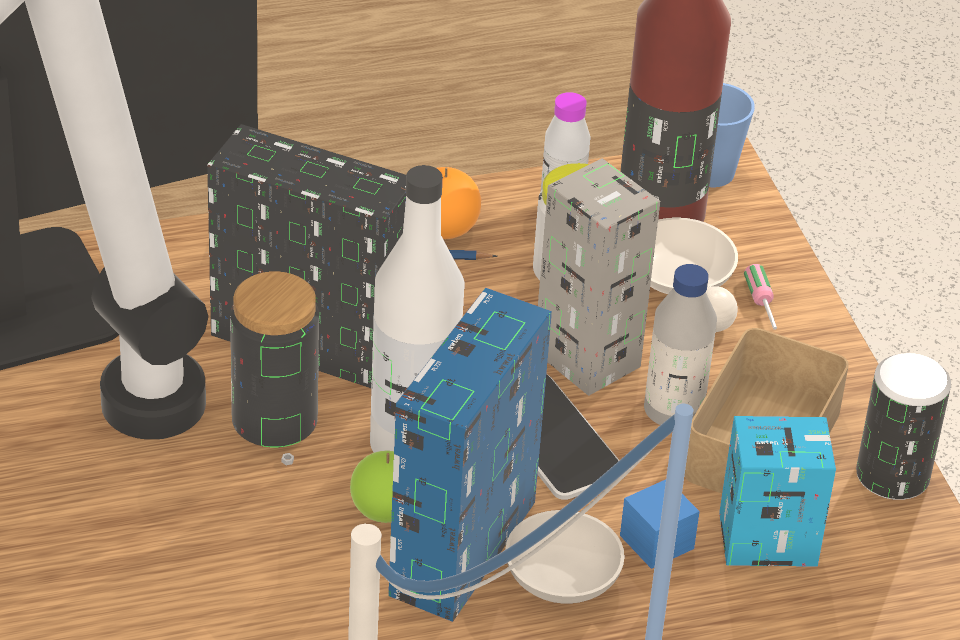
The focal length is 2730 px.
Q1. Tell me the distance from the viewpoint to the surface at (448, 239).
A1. I'd estimate 2.6 m.

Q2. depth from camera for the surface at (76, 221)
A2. I'd say 2.9 m.

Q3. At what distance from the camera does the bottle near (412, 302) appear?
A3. I'd say 2.3 m.

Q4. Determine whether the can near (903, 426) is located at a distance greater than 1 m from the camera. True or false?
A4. true

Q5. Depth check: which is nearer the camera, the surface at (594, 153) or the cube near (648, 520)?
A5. The cube near (648, 520).

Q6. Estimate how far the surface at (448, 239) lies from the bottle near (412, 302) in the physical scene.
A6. Straight line: 0.4 m.

